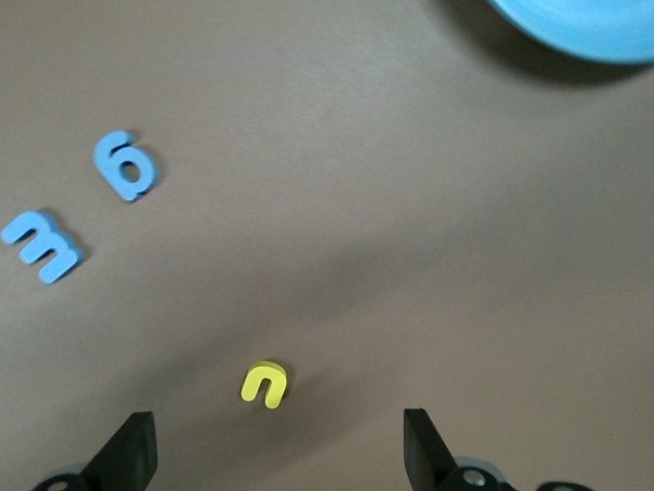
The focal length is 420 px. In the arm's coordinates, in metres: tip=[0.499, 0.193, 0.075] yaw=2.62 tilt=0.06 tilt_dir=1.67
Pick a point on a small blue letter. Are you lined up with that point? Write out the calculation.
Small blue letter: at (38, 222)
Spot straight below the gripper: (282, 343)
Gap right in the image ~ -0.126 m
Gap up in the image ~ 0.072 m
Image right, in the arm's axes = (cos(yaw), sin(yaw)) = (cos(2.62), sin(2.62)) = (-0.867, 0.498)
Image up, in the arm's axes = (-sin(yaw), cos(yaw)) = (-0.498, -0.867)
Move = gap right * image right + gap up * image up = -0.126 * (-0.867, 0.498) + 0.072 * (-0.498, -0.867) = (0.073, -0.125) m
Goal = tip + move = (0.499, 0.193) + (0.073, -0.125) = (0.572, 0.068) m
Length of the move = sqrt(0.073**2 + (-0.125)**2) = 0.145 m
Lined up (within 0.02 m)? 0.145 >= 0.02, so no
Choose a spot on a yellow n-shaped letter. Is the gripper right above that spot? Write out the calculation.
Yellow n-shaped letter: at (263, 370)
Spot straight below the gripper: (282, 343)
Gap right in the image ~ -0.011 m
Gap up in the image ~ -0.013 m
Image right, in the arm's axes = (cos(yaw), sin(yaw)) = (cos(2.62), sin(2.62)) = (-0.867, 0.498)
Image up, in the arm's axes = (-sin(yaw), cos(yaw)) = (-0.498, -0.867)
Move = gap right * image right + gap up * image up = -0.011 * (-0.867, 0.498) + (-0.013) * (-0.498, -0.867) = (0.016, 0.006) m
Goal = tip + move = (0.499, 0.193) + (0.016, 0.006) = (0.515, 0.199) m
Length of the move = sqrt(0.016**2 + 0.006**2) = 0.017 m
Lined up (within 0.02 m)? 0.017 < 0.02, so yes
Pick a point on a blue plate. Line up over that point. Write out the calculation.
Blue plate: at (612, 32)
Spot straight below the gripper: (282, 343)
Gap right in the image ~ 0.168 m
Gap up in the image ~ 0.163 m
Image right, in the arm's axes = (cos(yaw), sin(yaw)) = (cos(2.62), sin(2.62)) = (-0.867, 0.498)
Image up, in the arm's axes = (-sin(yaw), cos(yaw)) = (-0.498, -0.867)
Move = gap right * image right + gap up * image up = 0.168 * (-0.867, 0.498) + 0.163 * (-0.498, -0.867) = (-0.227, -0.058) m
Goal = tip + move = (0.499, 0.193) + (-0.227, -0.058) = (0.272, 0.135) m
Length of the move = sqrt((-0.227)**2 + (-0.058)**2) = 0.234 m
Lined up to begin with (within 0.02 m)? 0.234 >= 0.02, so no
